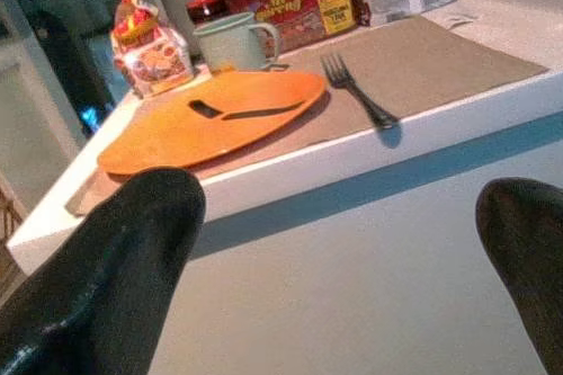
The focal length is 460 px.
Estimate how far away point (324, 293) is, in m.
0.44
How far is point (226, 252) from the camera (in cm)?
40.5
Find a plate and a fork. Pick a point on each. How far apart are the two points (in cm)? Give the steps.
Plate: pixel (172, 135), depth: about 48.2 cm
Fork: pixel (338, 73), depth: about 52.4 cm
Difference in the image plane: about 19.0 cm
Depth difference = 52.4 - 48.2 = 4.2 cm
Distance = sqrt(difference in the image plane^2 + depth difference^2) = sqrt(19.0^2 + 4.2^2) = 19.5 cm
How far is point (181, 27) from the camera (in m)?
0.76
